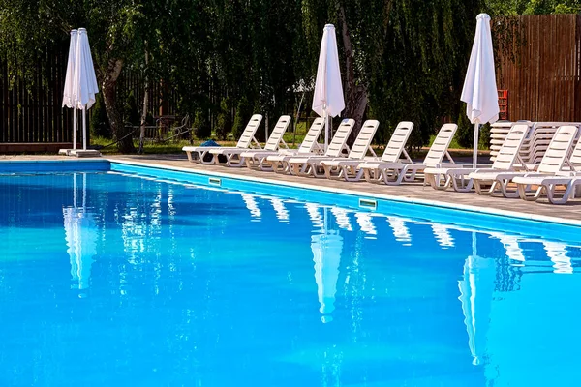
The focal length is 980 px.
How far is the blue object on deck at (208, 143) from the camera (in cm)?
1850.0
